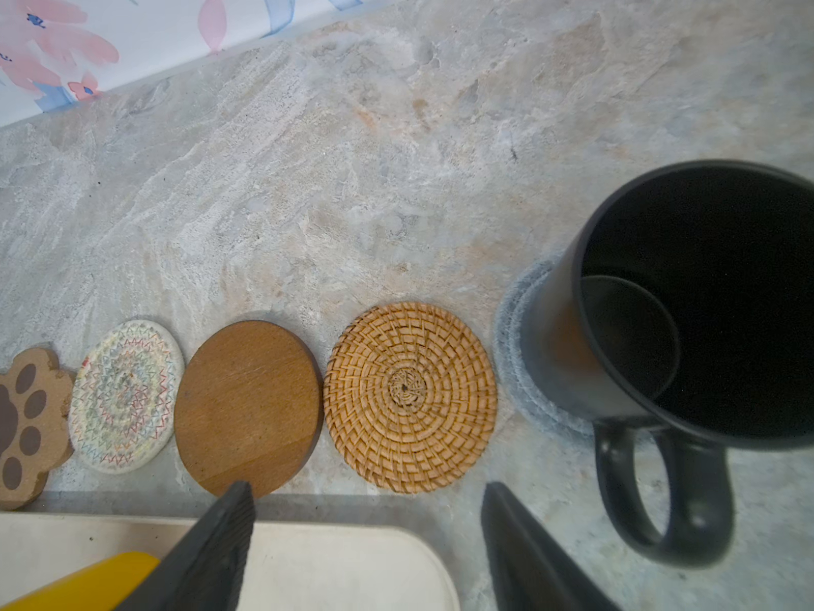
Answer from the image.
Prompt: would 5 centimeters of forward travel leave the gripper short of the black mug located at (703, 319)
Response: yes

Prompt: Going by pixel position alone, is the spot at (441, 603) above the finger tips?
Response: no

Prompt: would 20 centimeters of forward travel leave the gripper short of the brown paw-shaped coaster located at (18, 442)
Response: no

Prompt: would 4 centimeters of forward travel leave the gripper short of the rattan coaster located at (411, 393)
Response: yes

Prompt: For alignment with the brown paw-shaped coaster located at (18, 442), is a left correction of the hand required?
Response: yes

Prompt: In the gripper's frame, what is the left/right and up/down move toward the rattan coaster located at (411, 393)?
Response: right: 3 centimeters, down: 5 centimeters

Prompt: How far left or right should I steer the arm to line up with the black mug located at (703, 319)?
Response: right: 16 centimeters

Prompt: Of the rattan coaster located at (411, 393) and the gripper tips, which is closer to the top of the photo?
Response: the rattan coaster located at (411, 393)

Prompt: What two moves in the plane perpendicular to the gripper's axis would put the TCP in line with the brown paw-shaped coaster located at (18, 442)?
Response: left: 28 centimeters, down: 13 centimeters

